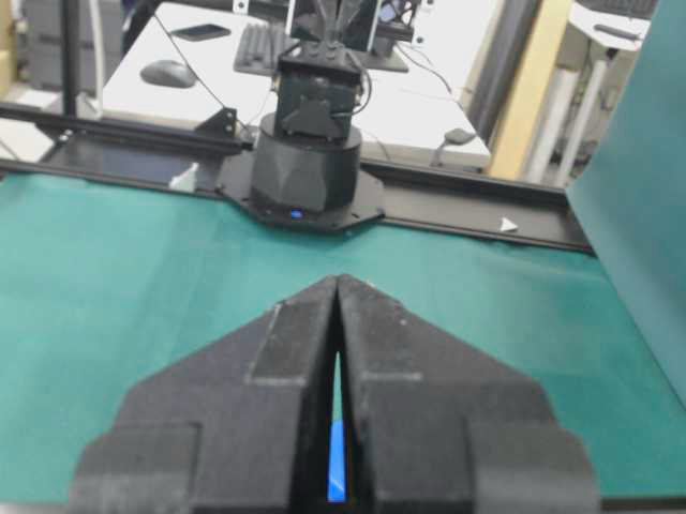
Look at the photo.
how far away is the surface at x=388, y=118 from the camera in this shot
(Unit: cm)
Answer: 118cm.
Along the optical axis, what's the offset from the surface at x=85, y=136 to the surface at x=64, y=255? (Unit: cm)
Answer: -24cm.
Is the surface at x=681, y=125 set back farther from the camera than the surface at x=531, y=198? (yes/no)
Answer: No.
